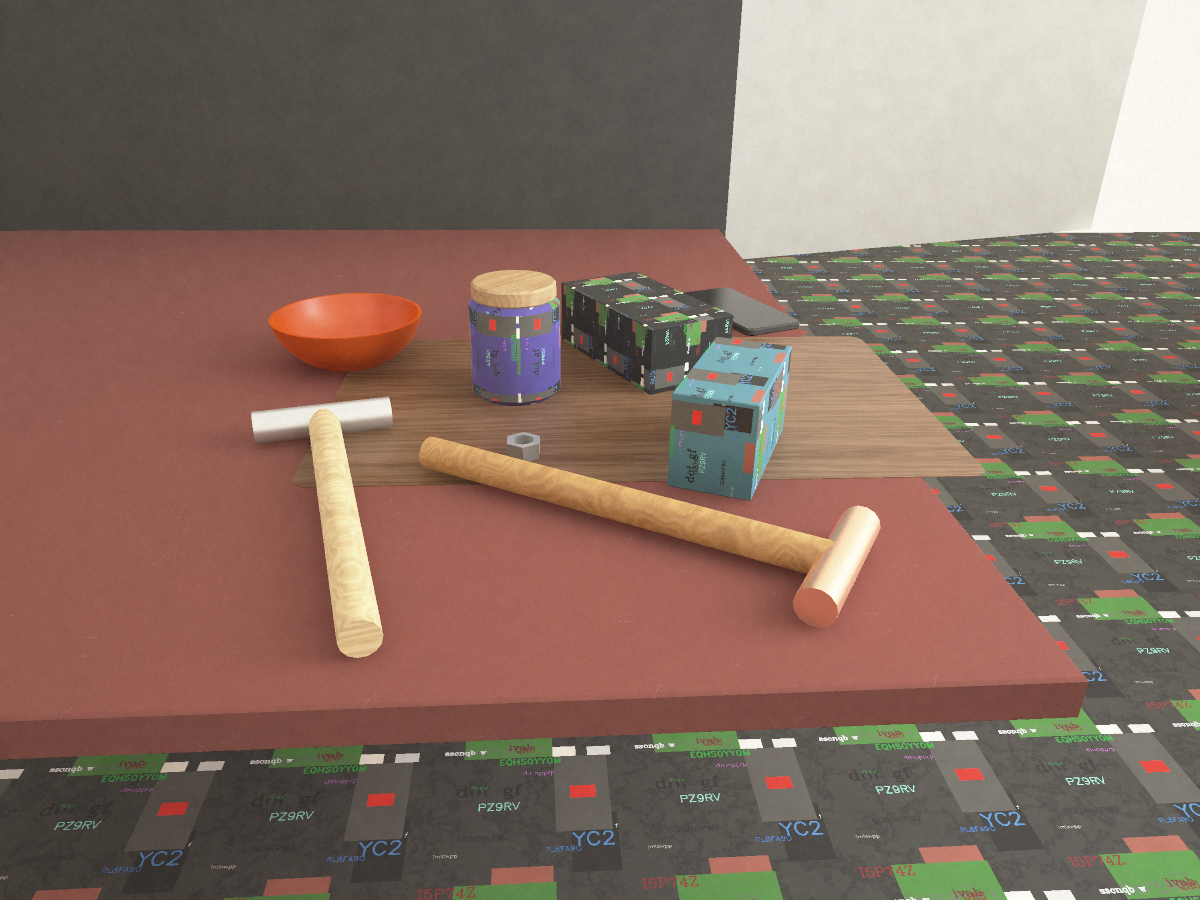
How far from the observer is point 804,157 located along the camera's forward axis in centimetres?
468.1

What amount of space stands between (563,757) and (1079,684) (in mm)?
1244

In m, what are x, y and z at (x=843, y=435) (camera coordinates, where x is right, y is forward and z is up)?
(0.208, 0.782, 0.012)

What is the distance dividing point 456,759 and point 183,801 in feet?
1.483

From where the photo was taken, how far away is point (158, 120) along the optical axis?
1359 mm

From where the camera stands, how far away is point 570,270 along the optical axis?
124.9 centimetres

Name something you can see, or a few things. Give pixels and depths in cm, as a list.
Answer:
- phone [747, 311]: 106.7 cm
- box [728, 417]: 65.4 cm

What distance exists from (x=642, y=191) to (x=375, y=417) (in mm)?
827

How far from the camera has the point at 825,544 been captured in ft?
1.890

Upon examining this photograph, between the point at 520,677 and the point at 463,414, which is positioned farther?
the point at 463,414

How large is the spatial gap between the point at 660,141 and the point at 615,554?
3.219 ft

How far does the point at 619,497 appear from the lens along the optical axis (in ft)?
2.073

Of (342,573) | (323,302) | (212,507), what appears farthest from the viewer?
(323,302)

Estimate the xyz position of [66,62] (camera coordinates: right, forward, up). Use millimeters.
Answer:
(-766, 1316, 556)

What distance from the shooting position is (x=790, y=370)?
3.012 feet

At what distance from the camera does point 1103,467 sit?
8.806ft

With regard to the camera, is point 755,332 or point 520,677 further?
point 755,332

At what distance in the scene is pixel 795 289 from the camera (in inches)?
169.61
